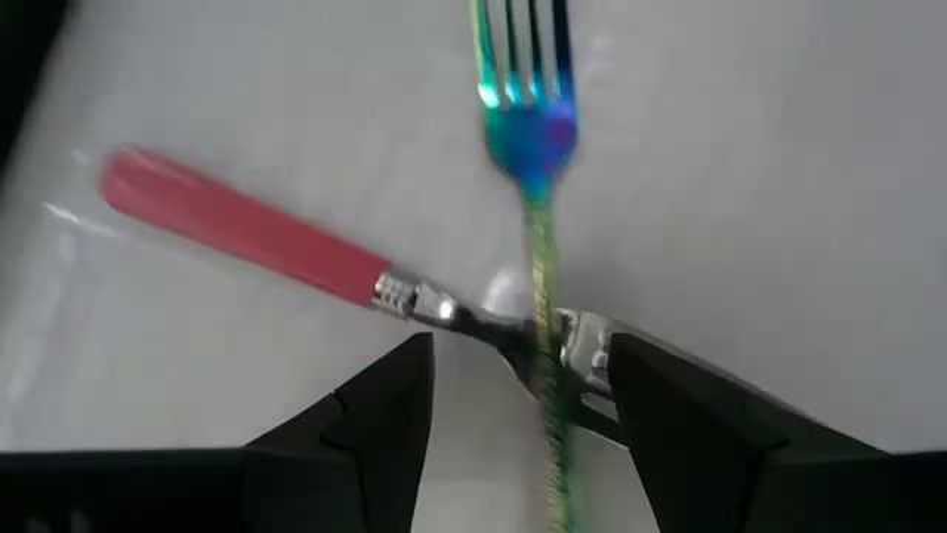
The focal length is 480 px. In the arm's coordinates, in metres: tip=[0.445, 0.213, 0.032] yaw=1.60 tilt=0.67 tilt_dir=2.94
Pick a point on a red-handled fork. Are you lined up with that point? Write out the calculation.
Red-handled fork: pixel (244, 239)
Going straight down, the gripper lands at: (493, 366)
Offset right in the picture ~ -0.070 m
Offset up in the picture ~ 0.032 m
Picture right, in the arm's axes = (cos(yaw), sin(yaw)) = (cos(1.60), sin(1.60)) = (-0.029, 1.000)
Picture up, in the arm's axes = (-sin(yaw), cos(yaw)) = (-1.000, -0.029)
Move = offset right * picture right + offset up * picture up = -0.070 * (-0.029, 1.000) + 0.032 * (-1.000, -0.029) = (-0.030, -0.071) m
Goal = tip + move = (0.445, 0.213) + (-0.030, -0.071) = (0.415, 0.142) m
Length of the move = sqrt((-0.030)**2 + (-0.071)**2) = 0.077 m
Lined up (within 0.02 m)? 0.077 >= 0.02, so no
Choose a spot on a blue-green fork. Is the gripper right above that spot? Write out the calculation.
Blue-green fork: pixel (530, 163)
Going straight down, the gripper lands at: (493, 366)
Offset right in the picture ~ 0.009 m
Offset up in the picture ~ 0.060 m
Picture right, in the arm's axes = (cos(yaw), sin(yaw)) = (cos(1.60), sin(1.60)) = (-0.029, 1.000)
Picture up, in the arm's axes = (-sin(yaw), cos(yaw)) = (-1.000, -0.029)
Move = offset right * picture right + offset up * picture up = 0.009 * (-0.029, 1.000) + 0.060 * (-1.000, -0.029) = (-0.060, 0.007) m
Goal = tip + move = (0.445, 0.213) + (-0.060, 0.007) = (0.385, 0.220) m
Length of the move = sqrt((-0.060)**2 + 0.007**2) = 0.060 m
Lined up (within 0.02 m)? 0.060 >= 0.02, so no
